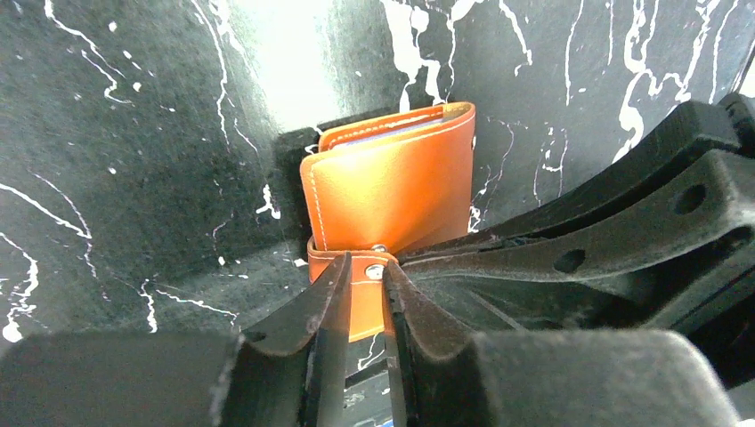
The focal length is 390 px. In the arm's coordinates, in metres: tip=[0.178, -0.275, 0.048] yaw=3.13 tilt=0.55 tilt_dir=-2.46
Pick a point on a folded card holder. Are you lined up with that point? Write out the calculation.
Folded card holder: at (393, 183)
Spot straight below the gripper: (351, 245)
Gap right in the image ≈ 0.019 m
Gap up in the image ≈ 0.024 m
Image right, in the arm's axes = (cos(yaw), sin(yaw)) = (cos(3.13), sin(3.13)) = (-1.000, 0.012)
Image up, in the arm's axes = (-sin(yaw), cos(yaw)) = (-0.012, -1.000)
Move = gap right × image right + gap up × image up = 0.019 × (-1.000, 0.012) + 0.024 × (-0.012, -1.000) = (-0.019, -0.024) m
Goal = tip + move = (0.178, -0.275) + (-0.019, -0.024) = (0.159, -0.299) m
Distance to move = √((-0.019)² + (-0.024)²) = 0.031 m
Lined up (within 0.02 m)? 0.031 ≥ 0.02, so no
